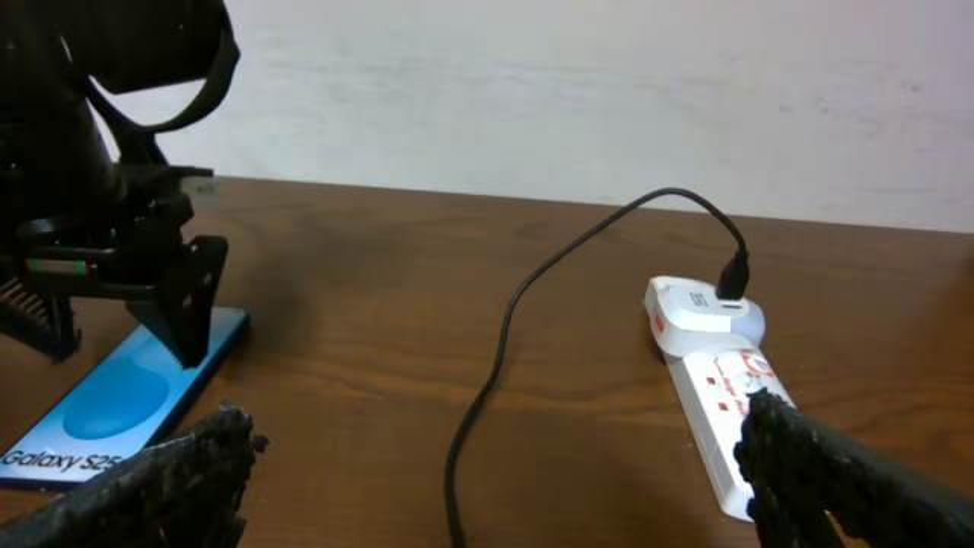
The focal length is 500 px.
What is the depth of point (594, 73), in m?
0.531
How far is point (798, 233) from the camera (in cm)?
56.3
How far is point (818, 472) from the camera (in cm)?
7.4
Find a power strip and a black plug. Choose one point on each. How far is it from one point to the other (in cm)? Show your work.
Power strip: pixel (708, 329), depth ≈ 32.1 cm
Black plug: pixel (735, 274), depth ≈ 32.6 cm
Gap in the image plane ≈ 4.1 cm
Depth gap = 32.6 - 32.1 = 0.5 cm
Total distance = √(gap in the image plane² + depth gap²) = √(4.1² + 0.5²) = 4.1 cm
